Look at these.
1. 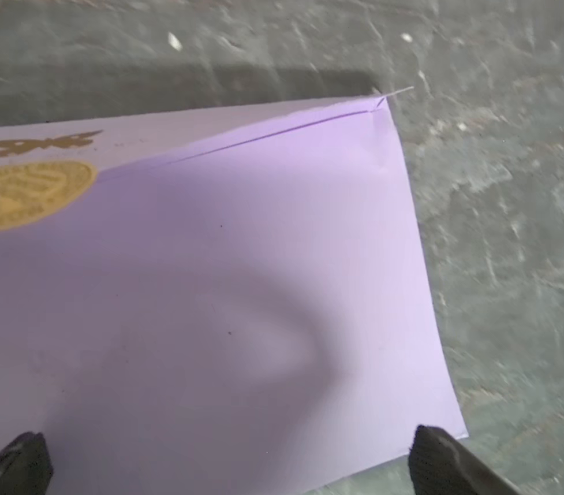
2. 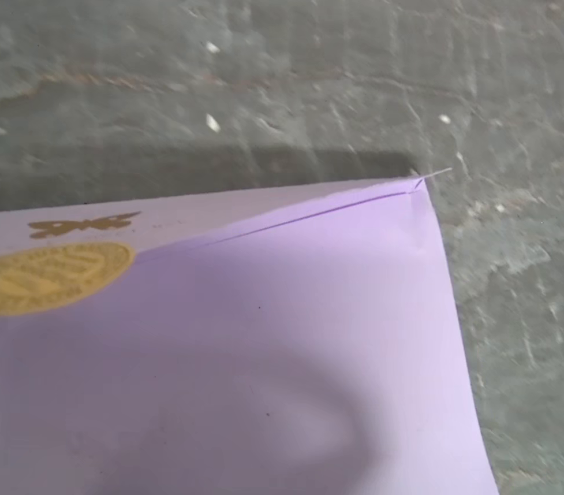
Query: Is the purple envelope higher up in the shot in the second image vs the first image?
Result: no
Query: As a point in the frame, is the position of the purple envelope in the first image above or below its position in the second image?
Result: above
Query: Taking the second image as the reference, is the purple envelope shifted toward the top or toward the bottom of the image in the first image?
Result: toward the top
